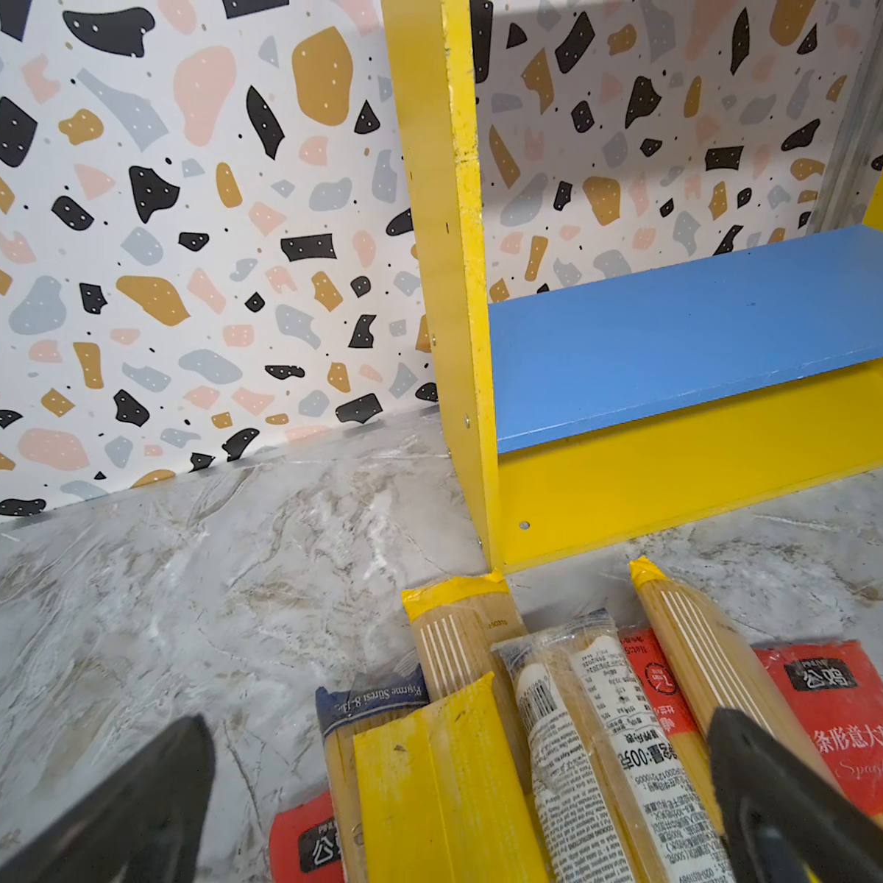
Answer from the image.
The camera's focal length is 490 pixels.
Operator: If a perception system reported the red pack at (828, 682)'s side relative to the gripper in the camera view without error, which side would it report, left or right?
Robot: Right.
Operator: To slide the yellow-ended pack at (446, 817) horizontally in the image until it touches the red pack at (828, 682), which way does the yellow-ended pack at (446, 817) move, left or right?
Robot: Right.
